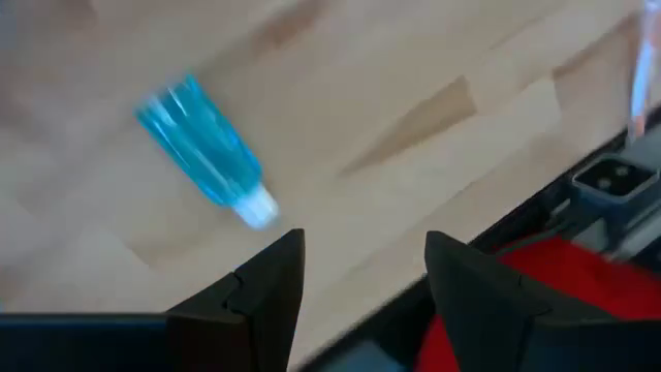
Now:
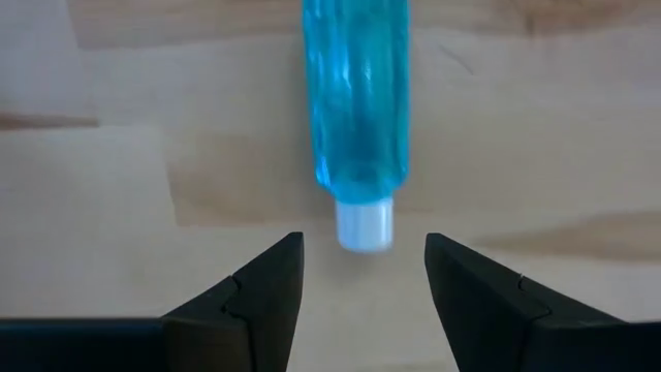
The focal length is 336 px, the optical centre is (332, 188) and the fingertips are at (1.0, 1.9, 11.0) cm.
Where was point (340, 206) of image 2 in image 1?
[235, 207]
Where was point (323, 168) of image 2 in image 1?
[211, 193]
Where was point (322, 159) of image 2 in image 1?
[206, 188]
